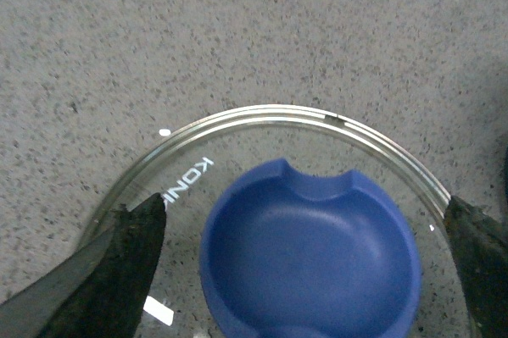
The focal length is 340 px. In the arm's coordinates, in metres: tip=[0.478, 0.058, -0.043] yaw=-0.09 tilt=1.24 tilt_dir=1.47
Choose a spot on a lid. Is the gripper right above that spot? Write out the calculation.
Lid: pixel (202, 157)
Going straight down, the gripper lands at: (305, 207)
Error right in the picture ~ -0.040 m
Error up in the picture ~ 0.048 m
Picture right, in the arm's axes = (cos(yaw), sin(yaw)) = (cos(-0.09), sin(-0.09)) = (0.996, -0.090)
Picture up, in the arm's axes = (-sin(yaw), cos(yaw)) = (0.090, 0.996)
Move = error right * picture right + error up * picture up = -0.040 * (0.996, -0.090) + 0.048 * (0.090, 0.996) = (-0.036, 0.051) m
Target = tip + move = (0.478, 0.058) + (-0.036, 0.051) = (0.442, 0.109) m
Distance to move = sqrt((-0.036)**2 + 0.051**2) = 0.062 m
Lined up (within 0.02 m)? 0.062 >= 0.02, so no
